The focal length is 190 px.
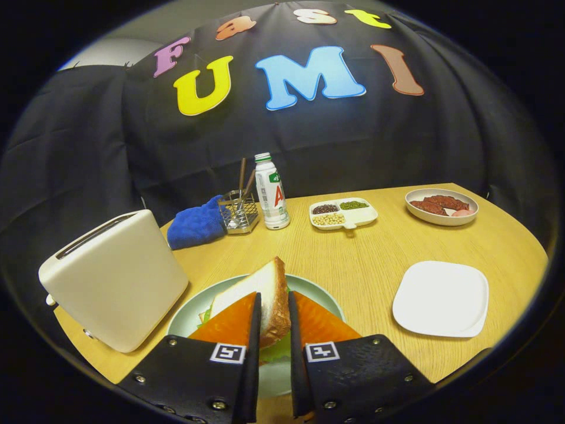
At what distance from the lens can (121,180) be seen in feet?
2.549

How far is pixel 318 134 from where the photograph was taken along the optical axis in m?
0.591

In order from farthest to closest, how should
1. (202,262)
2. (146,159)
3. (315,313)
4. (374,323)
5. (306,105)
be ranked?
(146,159)
(306,105)
(202,262)
(374,323)
(315,313)

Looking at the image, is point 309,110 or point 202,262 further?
point 309,110

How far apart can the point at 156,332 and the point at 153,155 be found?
2.876 feet

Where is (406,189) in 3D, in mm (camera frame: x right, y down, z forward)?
(440, -97, 577)

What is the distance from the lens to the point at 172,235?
45.4cm

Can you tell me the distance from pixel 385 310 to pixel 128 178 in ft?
4.056

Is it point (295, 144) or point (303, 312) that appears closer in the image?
point (303, 312)

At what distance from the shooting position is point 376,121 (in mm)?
530

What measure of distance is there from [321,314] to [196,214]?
476 millimetres

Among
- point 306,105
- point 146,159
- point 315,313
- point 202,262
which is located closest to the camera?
point 315,313

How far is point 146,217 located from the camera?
8.65 inches

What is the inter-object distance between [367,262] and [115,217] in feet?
3.719

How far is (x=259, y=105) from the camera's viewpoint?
583mm

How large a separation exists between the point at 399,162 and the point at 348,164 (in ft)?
0.655

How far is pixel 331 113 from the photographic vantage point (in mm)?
550

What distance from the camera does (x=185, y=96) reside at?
1.983 feet

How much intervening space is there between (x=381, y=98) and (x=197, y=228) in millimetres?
750

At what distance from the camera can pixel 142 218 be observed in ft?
0.697

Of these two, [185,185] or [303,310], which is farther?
[185,185]

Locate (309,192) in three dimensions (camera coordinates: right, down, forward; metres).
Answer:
(0.098, -0.081, 0.684)

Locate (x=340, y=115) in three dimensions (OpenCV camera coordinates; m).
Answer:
(0.194, -0.372, 0.547)
